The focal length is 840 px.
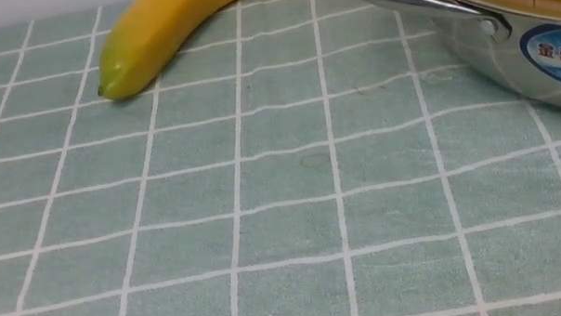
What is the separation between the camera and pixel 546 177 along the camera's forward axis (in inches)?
13.40

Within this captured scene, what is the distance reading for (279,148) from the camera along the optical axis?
1.301 ft

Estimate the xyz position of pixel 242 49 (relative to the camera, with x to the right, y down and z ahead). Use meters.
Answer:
(-0.021, -0.061, 0.477)

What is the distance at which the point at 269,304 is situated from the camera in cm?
32.0

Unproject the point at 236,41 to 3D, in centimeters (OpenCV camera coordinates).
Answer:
(-2.5, -6.7, 48.6)

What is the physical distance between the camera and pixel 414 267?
0.318 metres

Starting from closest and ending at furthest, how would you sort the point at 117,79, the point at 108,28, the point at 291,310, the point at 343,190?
the point at 291,310 < the point at 343,190 < the point at 117,79 < the point at 108,28

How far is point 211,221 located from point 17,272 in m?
0.087

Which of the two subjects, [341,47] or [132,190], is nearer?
[132,190]

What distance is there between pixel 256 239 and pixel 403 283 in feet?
0.225

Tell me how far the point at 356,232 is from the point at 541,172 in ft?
0.266

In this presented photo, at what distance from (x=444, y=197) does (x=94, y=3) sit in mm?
319

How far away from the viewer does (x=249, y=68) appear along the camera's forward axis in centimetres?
46.0

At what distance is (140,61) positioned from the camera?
0.454 meters

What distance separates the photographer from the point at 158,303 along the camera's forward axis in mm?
333

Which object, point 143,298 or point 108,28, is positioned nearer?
point 143,298

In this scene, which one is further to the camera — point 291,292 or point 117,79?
point 117,79

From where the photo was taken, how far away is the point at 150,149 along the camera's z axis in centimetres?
42.0

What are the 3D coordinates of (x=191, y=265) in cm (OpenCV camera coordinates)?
(-3.7, 4.4, 34.7)

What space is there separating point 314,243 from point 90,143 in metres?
0.152

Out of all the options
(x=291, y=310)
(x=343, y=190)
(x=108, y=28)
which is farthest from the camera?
(x=108, y=28)

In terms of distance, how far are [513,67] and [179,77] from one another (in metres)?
0.193

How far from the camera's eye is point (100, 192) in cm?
39.9
